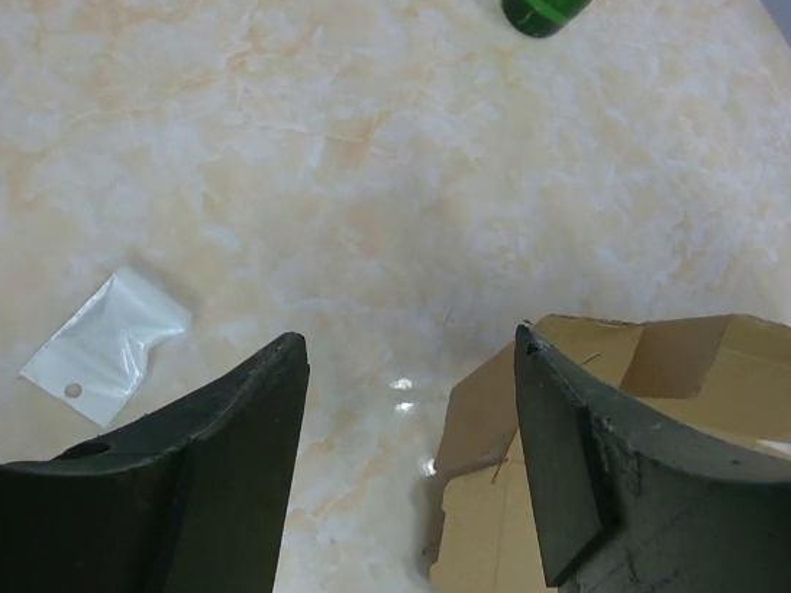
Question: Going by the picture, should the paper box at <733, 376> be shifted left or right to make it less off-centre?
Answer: Left.

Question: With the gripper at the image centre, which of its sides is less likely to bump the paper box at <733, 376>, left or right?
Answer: Left.

